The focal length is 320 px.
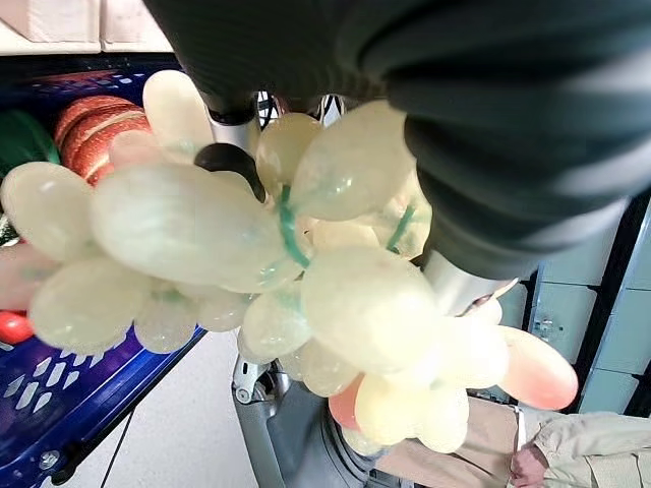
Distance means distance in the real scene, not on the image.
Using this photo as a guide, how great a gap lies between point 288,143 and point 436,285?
0.07 metres

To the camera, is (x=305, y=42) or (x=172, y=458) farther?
(x=172, y=458)

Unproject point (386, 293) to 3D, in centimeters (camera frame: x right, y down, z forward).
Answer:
(1.3, 0.7, 8.0)

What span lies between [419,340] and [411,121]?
0.162 ft

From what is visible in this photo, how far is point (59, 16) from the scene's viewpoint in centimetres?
19.1

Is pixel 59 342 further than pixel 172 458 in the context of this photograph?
No

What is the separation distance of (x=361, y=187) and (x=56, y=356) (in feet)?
1.14

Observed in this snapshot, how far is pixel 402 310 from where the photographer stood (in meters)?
0.08

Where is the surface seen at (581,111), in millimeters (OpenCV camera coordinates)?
(35, -22, 45)

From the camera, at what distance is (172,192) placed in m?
0.08

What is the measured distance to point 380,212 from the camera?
0.11 meters

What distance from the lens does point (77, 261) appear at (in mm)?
94

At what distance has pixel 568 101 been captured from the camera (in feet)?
0.15

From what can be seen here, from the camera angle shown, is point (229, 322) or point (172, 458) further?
point (172, 458)

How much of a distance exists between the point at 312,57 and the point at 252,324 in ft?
0.25

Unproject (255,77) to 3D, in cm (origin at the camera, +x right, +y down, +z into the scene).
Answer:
(-1.9, -4.6, 7.9)

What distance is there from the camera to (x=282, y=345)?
0.328 ft

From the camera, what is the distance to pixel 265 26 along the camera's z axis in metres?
0.06

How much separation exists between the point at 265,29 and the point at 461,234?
5.6 centimetres

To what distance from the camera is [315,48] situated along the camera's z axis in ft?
0.21

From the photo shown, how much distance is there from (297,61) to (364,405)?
9.6cm

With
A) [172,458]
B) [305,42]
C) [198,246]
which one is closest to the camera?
[305,42]

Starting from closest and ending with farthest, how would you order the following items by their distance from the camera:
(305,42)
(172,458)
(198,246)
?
(305,42)
(198,246)
(172,458)
